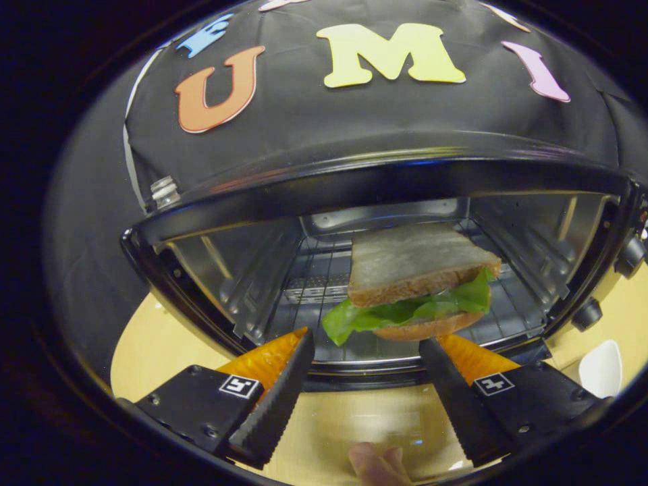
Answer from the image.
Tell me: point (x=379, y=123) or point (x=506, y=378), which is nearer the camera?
Point (x=506, y=378).
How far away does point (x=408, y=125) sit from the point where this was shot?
0.372 m.
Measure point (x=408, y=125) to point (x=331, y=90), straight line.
0.186 m.
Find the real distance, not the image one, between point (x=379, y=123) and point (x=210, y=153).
0.370 m.
